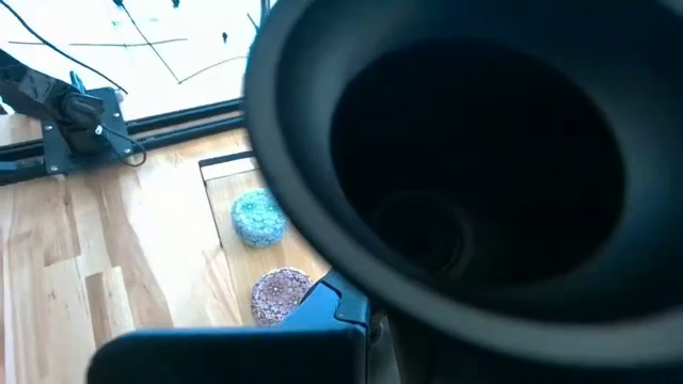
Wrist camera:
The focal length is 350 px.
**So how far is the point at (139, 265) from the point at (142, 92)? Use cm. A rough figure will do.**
Approx. 43 cm.

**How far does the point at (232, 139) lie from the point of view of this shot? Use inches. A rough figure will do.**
Approx. 27 in.

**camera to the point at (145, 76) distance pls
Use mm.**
Approx. 787 mm.

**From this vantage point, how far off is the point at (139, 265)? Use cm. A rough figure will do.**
Approx. 50 cm.

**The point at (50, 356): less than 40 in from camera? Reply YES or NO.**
YES.

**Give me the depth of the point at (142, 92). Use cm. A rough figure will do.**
Approx. 75 cm.

